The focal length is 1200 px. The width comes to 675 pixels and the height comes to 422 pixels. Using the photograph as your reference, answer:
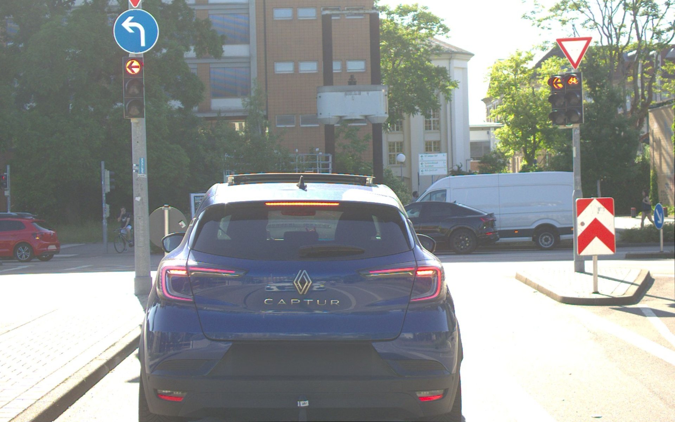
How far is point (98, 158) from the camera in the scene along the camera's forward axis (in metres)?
53.4

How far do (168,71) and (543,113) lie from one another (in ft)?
98.8

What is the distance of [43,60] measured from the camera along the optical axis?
53.5 meters

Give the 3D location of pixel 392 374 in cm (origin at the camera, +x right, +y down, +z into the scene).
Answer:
(29, 86, 622)

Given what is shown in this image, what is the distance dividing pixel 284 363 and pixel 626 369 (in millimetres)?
4896

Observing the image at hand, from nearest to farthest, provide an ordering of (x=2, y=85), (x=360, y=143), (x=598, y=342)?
(x=598, y=342) < (x=2, y=85) < (x=360, y=143)

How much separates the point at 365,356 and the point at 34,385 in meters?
3.47

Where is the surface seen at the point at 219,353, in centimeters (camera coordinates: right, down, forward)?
(-60, 75, 619)

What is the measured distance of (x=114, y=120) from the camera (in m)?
58.8

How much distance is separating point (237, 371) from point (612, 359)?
5534 millimetres

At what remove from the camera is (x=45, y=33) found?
180 feet

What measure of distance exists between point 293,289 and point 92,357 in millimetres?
4411

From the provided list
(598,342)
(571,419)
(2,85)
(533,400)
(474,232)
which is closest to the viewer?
(571,419)

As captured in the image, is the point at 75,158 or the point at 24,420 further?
the point at 75,158

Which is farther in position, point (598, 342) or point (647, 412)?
point (598, 342)

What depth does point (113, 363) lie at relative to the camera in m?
9.92

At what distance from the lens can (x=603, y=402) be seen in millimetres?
8769

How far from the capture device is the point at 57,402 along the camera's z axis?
8.01m

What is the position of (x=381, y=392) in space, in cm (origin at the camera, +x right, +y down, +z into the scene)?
(24, 94, 612)

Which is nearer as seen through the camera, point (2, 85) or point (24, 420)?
point (24, 420)

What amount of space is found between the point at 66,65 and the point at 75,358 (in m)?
47.5

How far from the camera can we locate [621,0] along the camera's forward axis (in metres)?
73.9

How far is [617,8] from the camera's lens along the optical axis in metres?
73.3
